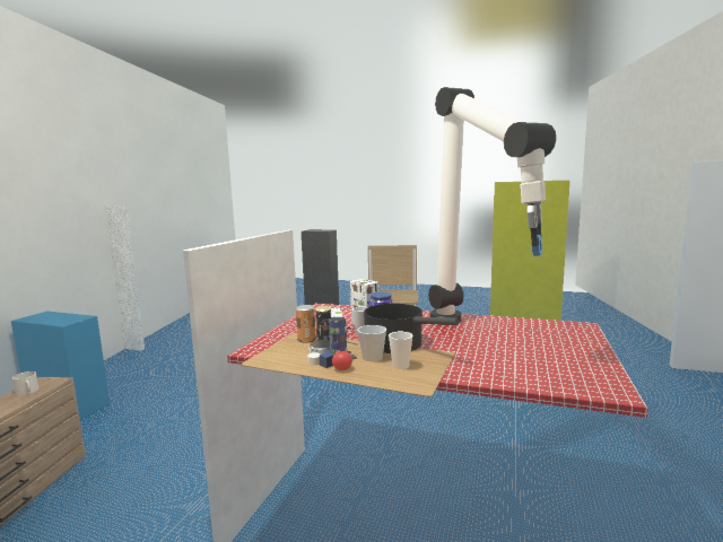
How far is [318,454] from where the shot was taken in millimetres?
2198

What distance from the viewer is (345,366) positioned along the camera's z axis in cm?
124.5

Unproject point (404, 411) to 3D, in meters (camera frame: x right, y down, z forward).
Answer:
(0.264, 0.853, 2.599)

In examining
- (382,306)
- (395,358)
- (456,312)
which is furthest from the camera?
(456,312)

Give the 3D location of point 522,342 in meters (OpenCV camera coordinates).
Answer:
(0.550, 0.245, 1.464)

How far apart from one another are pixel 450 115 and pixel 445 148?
11.2cm

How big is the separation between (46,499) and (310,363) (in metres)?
1.577

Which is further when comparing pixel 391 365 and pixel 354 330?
pixel 354 330

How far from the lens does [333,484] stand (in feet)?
6.456

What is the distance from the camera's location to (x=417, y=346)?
4.666 feet

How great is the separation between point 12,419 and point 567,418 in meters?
2.756

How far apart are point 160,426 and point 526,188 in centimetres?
238.0

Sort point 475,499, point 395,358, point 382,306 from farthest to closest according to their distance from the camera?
point 475,499, point 382,306, point 395,358

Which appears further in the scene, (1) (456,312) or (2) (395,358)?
(1) (456,312)

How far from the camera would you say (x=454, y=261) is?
1.645 meters

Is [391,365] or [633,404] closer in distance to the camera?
[633,404]

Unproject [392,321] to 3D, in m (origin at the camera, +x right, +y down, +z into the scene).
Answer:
(0.099, 0.160, 1.367)

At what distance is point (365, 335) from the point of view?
1304 millimetres

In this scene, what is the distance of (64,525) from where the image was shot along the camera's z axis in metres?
1.765

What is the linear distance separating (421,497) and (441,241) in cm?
113.1

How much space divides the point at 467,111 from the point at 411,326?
2.403 ft

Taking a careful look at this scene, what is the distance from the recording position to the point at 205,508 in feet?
6.038

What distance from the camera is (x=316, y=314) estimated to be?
144.1 centimetres
